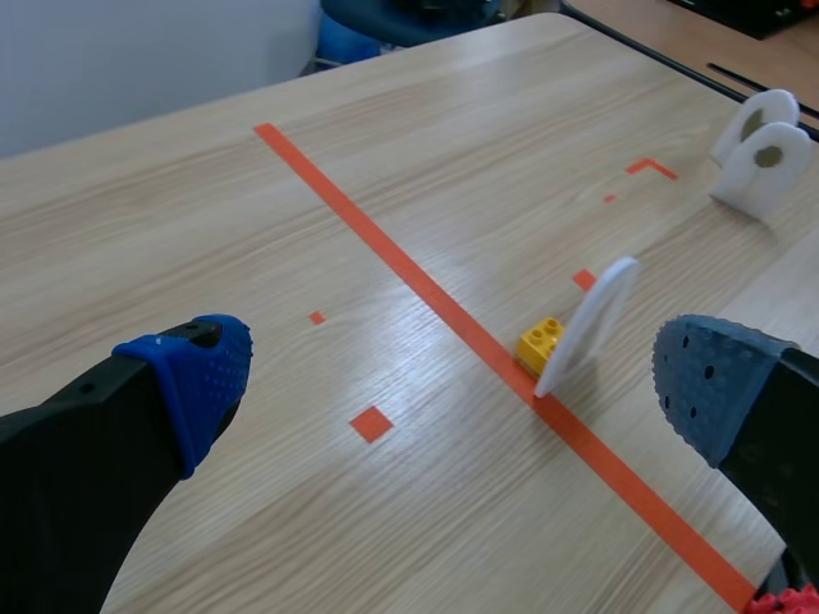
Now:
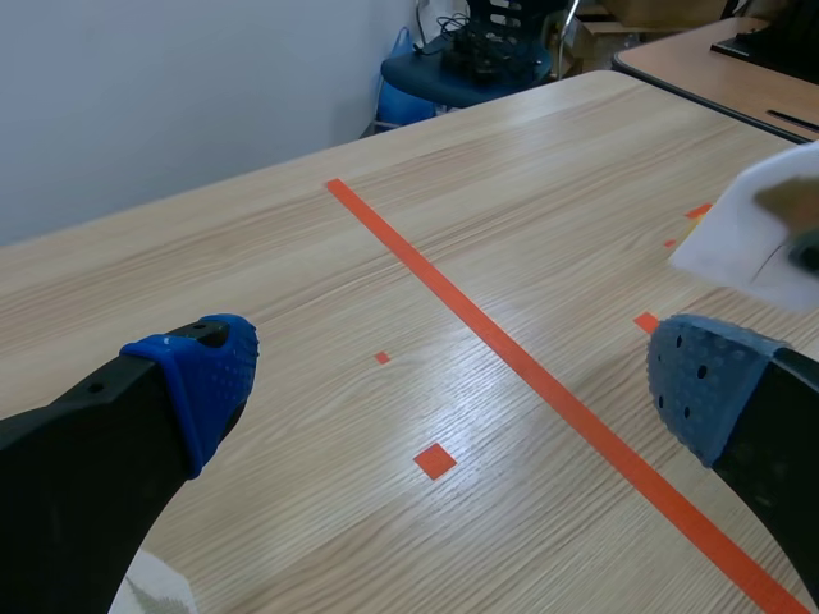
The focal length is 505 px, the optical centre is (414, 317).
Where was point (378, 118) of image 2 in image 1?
[318, 54]
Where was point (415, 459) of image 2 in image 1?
[351, 423]
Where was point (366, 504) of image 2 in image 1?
[300, 470]
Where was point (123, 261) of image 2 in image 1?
[24, 213]
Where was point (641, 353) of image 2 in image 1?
[578, 312]
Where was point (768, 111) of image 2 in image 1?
[708, 65]
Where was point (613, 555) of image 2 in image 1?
[544, 510]
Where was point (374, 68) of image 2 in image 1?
[313, 2]
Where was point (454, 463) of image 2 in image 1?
[391, 426]
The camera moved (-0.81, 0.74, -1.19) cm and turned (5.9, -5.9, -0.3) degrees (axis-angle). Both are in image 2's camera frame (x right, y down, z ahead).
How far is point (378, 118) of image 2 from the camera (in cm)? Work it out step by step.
Same point in image 1: (318, 54)
Lens distortion: small
With the camera's turn undone = (318, 54) rotated by (-5.9, 5.9, 0.3) degrees = (375, 120)
Shift in x = 375 - 378 = -3 px, too small to triangulate
Estimated depth ~ 170.2 cm
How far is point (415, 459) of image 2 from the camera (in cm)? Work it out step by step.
Same point in image 1: (351, 423)
Lens distortion: small
With the camera's turn undone = (351, 423) rotated by (-5.9, 5.9, 0.3) degrees = (402, 477)
Shift in y = 477 - 459 = 18 px
Pixels from centre = 477 - 317 = 160 px
Depth = (focal length * move down - pixels from centre * move ahead) / shift = (505 * 0.74 - 160 * (-1.19)) / 18 = (373.7 - (-190.4)) / 18 = 564.1 / 18 = 31.3 cm
